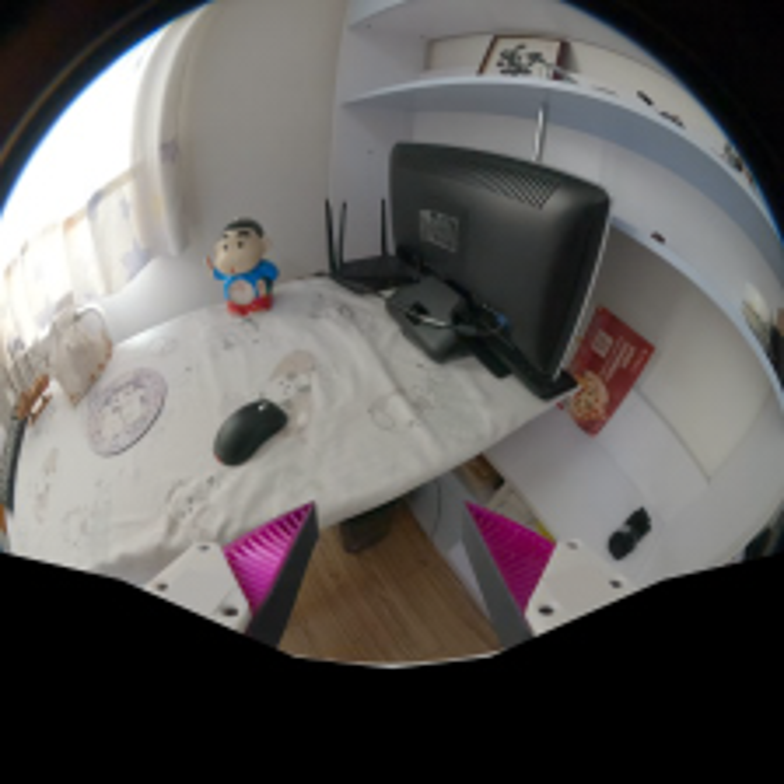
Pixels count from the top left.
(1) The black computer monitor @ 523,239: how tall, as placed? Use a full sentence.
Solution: The black computer monitor @ 523,239 stands 38 centimetres high.
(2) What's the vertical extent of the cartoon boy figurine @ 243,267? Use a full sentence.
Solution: The cartoon boy figurine @ 243,267 stands 21 centimetres high.
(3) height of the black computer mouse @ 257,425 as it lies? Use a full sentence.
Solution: The black computer mouse @ 257,425 rises 3 centimetres from the table.
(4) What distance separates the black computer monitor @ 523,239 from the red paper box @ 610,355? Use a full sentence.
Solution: From the black computer monitor @ 523,239 to the red paper box @ 610,355 it is 40 centimetres.
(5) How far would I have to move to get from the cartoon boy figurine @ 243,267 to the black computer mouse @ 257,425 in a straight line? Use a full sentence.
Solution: The cartoon boy figurine @ 243,267 and the black computer mouse @ 257,425 sit about 35 centimetres from each other.
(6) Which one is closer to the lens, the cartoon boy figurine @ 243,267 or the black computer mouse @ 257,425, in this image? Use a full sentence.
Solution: Looking at the cartoon boy figurine @ 243,267 and the black computer mouse @ 257,425, what sits nearer the lens is the black computer mouse.
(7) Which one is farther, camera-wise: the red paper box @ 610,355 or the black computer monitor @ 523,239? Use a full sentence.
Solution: Of the red paper box @ 610,355 and the black computer monitor @ 523,239, the camera is farther from the red paper box.
